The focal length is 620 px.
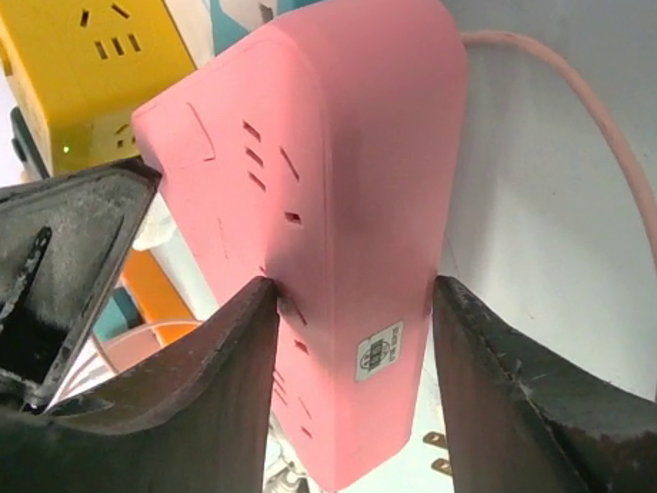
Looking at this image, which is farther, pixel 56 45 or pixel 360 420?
pixel 56 45

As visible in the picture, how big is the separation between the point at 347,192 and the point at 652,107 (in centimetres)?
7.1

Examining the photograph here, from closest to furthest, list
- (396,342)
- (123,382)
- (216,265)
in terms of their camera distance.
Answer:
1. (123,382)
2. (396,342)
3. (216,265)

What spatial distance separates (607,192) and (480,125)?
0.042 metres

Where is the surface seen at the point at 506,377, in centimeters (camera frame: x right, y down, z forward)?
(2.4, 1.8, 8.4)

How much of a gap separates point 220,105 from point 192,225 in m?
0.065

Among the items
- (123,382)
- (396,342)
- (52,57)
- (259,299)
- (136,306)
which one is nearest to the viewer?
(123,382)

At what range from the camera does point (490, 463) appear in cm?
8.2

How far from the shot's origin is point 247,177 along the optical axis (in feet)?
0.425

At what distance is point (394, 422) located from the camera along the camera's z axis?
173 millimetres

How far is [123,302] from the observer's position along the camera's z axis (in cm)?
56.2

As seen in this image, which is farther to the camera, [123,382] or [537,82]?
[537,82]

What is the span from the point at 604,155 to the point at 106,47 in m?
0.182

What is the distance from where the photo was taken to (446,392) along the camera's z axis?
0.121 meters

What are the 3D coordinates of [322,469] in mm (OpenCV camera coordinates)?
(-2, 64, 180)

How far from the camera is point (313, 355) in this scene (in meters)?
0.145

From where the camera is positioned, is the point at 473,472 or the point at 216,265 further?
the point at 216,265

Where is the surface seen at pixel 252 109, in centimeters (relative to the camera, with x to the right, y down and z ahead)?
(-1.4, -2.6, 11.5)

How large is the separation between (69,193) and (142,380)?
0.126m

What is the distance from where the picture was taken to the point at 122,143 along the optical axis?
0.251 m

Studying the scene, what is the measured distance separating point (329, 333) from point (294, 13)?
64 mm

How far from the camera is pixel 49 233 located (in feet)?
0.651

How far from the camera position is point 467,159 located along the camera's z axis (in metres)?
0.179
